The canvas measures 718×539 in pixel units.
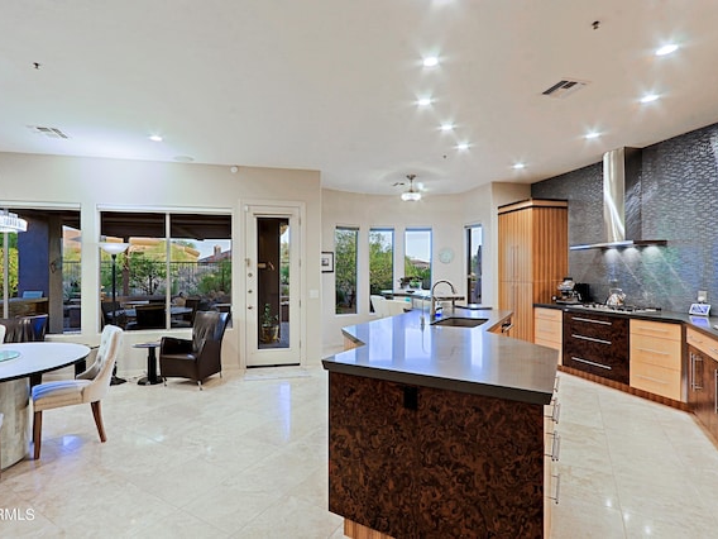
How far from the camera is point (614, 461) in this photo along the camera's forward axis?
9.72 feet

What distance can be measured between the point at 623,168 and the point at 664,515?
13.2 ft

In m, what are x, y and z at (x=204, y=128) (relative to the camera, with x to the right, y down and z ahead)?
(-1.66, -1.51, 4.14)

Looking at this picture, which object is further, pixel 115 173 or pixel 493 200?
pixel 493 200

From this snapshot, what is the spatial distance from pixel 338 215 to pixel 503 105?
4366 mm

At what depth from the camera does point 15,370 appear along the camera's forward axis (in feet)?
8.64

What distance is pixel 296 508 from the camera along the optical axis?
2329mm

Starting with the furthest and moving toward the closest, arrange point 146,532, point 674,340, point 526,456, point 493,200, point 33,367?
point 493,200 → point 674,340 → point 33,367 → point 146,532 → point 526,456

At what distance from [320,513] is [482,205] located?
6.00 meters

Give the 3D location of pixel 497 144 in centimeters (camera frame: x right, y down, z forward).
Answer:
(168, -151, 479)

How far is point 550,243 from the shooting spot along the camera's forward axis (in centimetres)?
611

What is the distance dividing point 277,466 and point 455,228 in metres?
6.06

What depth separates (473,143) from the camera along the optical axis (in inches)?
186

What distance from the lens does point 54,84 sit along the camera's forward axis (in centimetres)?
314

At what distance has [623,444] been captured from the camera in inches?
128

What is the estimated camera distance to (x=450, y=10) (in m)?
2.28

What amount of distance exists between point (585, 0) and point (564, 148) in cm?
303

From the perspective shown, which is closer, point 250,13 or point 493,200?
point 250,13

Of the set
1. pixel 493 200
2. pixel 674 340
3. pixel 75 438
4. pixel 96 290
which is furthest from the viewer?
pixel 493 200

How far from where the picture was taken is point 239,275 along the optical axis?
5.63 metres

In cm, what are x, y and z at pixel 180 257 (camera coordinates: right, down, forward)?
(-260, -17, 559)

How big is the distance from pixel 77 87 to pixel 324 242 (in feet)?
15.4

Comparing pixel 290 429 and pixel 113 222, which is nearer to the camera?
pixel 290 429
